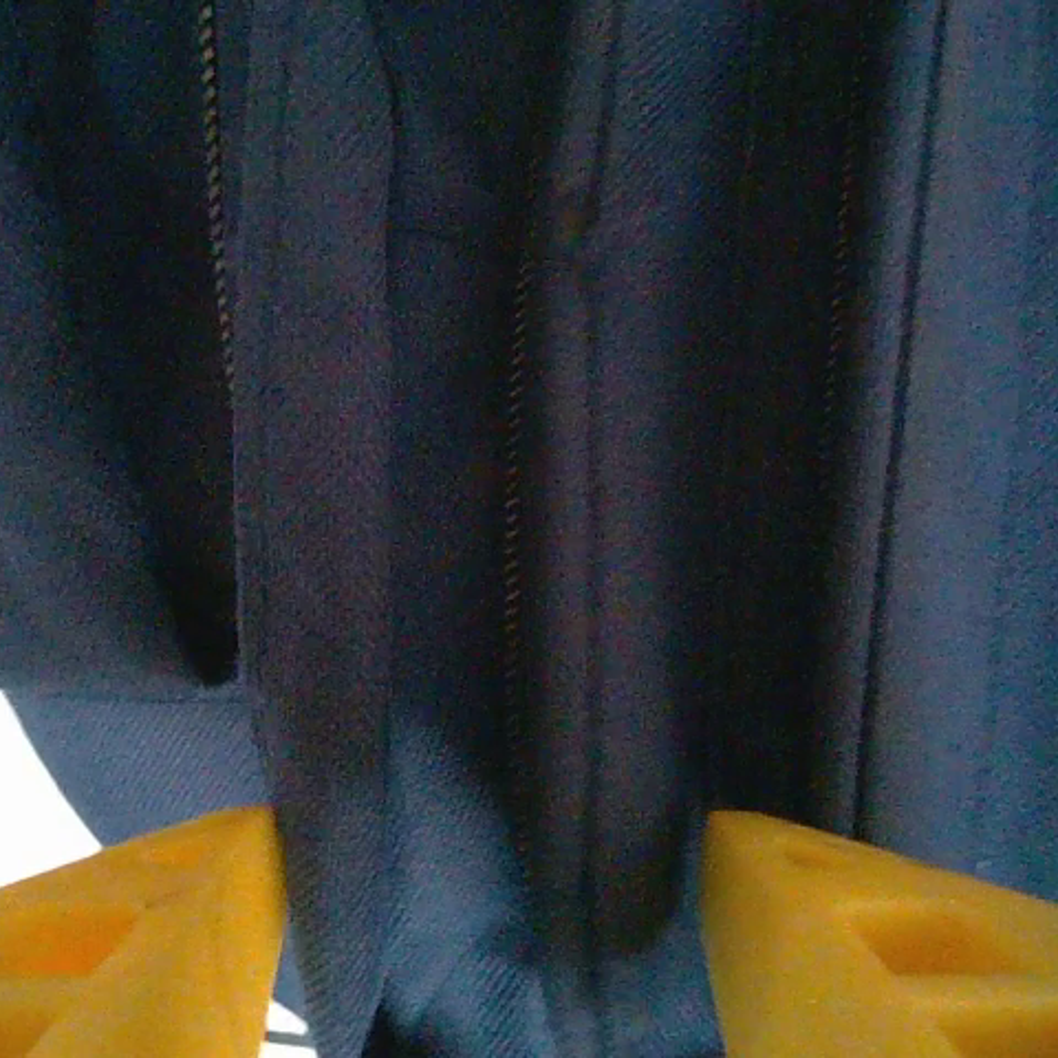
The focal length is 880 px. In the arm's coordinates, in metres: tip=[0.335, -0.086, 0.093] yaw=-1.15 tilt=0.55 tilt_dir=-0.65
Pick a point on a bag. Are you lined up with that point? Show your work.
Bag: pixel (591, 424)
Spot straight below the gripper: (426, 785)
Offset right in the picture ≈ 0.020 m
Offset up in the picture ≈ 0.044 m
Picture right, in the arm's axes = (cos(yaw), sin(yaw)) = (cos(-1.15), sin(-1.15)) = (0.408, -0.913)
Picture up, in the arm's axes = (-sin(yaw), cos(yaw)) = (0.913, 0.408)
Move = offset right × picture right + offset up × picture up = 0.020 × (0.408, -0.913) + 0.044 × (0.913, 0.408) = (0.048, 0.000) m
Goal = tip + move = (0.335, -0.086) + (0.048, 0.000) = (0.383, -0.086) m
Distance to move = √(0.048² + 0.000²) = 0.048 m
Lined up (within 0.02 m)? 0.048 ≥ 0.02, so no
